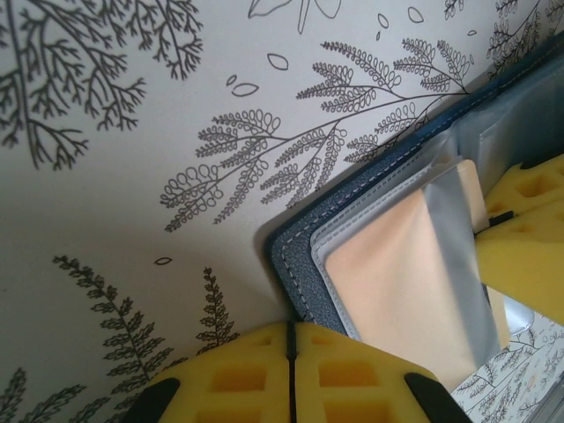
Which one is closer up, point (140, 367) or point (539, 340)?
point (140, 367)
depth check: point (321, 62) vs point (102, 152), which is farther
point (321, 62)
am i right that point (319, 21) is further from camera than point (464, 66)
no
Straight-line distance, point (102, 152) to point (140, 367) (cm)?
about 4.6 cm
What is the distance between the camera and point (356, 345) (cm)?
about 7.4 cm
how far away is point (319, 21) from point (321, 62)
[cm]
about 0.9 cm
